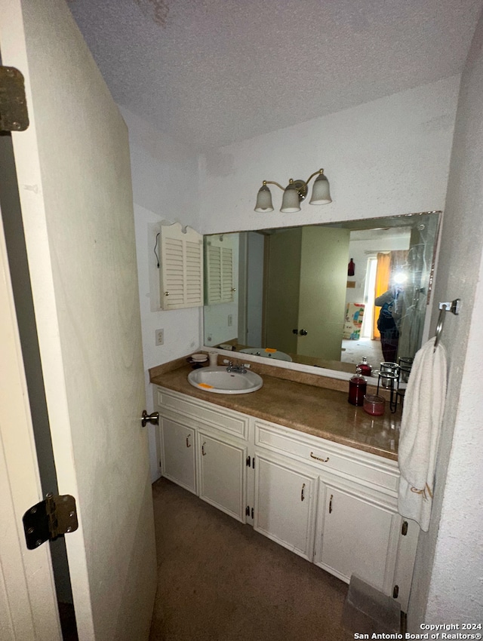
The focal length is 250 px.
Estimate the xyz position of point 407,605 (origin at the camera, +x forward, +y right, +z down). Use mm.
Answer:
(1050, 686, 1183)

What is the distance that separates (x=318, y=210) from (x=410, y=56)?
0.67 meters

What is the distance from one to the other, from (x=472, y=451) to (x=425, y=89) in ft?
5.00

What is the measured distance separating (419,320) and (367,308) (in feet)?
0.83

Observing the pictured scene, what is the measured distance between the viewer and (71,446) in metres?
0.47

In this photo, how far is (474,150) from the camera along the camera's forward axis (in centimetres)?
73

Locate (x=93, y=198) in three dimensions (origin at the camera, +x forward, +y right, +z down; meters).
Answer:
(0.60, -0.35, -0.29)

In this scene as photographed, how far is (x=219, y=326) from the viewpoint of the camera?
2.03m

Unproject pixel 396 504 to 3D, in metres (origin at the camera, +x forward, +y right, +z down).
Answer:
(1.02, 0.62, 0.74)

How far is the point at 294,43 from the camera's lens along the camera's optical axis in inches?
37.9

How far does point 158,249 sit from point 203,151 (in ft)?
2.72

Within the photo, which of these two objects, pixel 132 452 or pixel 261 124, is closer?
pixel 132 452

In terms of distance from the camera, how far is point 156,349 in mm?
1716

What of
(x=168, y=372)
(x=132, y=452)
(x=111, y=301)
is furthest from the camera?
(x=168, y=372)

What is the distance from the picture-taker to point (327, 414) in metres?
1.24

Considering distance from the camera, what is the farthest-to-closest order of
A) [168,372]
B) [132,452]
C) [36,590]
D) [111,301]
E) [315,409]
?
[168,372] > [315,409] > [132,452] > [111,301] > [36,590]

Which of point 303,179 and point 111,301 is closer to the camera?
point 111,301

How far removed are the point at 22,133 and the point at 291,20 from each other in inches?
40.5

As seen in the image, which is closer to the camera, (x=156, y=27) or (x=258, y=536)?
(x=156, y=27)

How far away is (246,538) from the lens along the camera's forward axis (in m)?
1.43

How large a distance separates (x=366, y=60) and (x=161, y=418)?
212 cm

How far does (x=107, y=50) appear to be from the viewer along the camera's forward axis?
1.01 metres

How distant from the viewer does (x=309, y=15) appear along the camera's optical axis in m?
0.85
